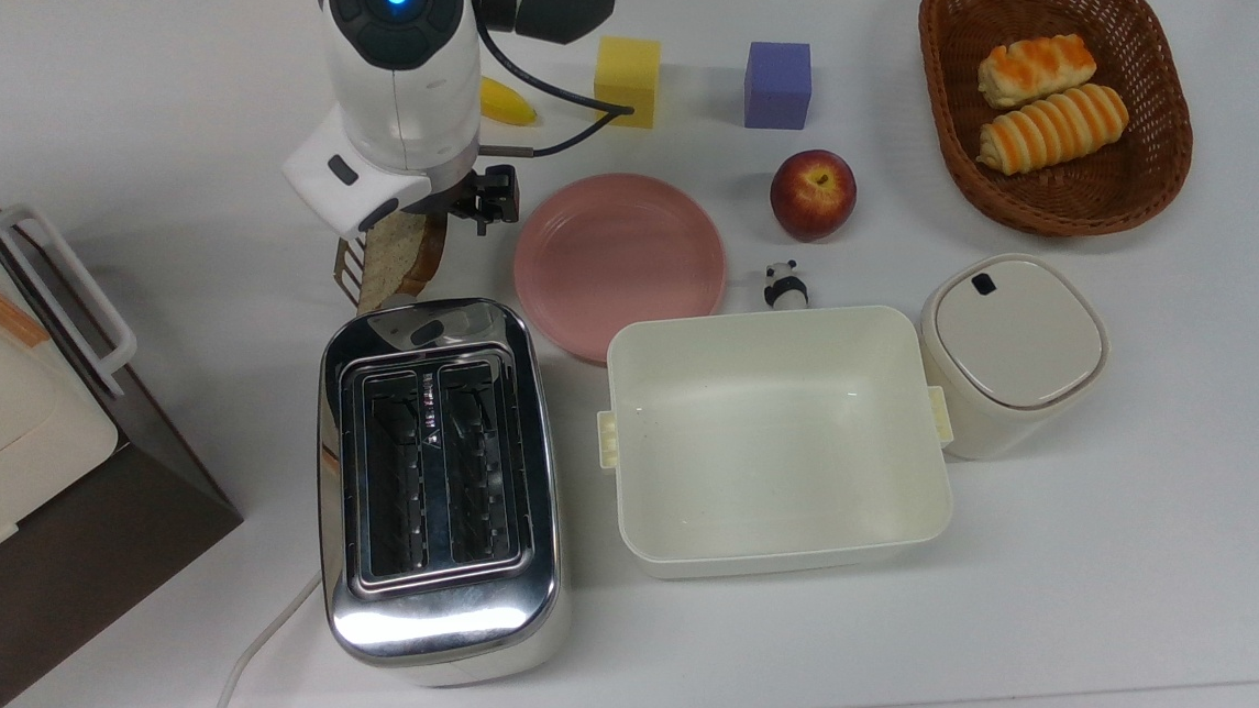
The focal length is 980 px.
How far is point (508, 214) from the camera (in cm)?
79.7
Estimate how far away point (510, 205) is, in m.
0.78
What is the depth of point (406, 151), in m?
0.60
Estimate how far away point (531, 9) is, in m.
0.60
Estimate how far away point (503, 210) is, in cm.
78.6
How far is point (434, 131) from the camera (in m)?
0.58
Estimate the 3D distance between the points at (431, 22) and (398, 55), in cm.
2.4
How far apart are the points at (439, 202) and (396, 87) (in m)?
0.19
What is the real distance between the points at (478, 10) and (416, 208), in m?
0.17
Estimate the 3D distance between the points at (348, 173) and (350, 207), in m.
0.02
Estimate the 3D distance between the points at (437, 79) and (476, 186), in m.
0.23
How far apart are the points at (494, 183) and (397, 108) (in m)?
0.21
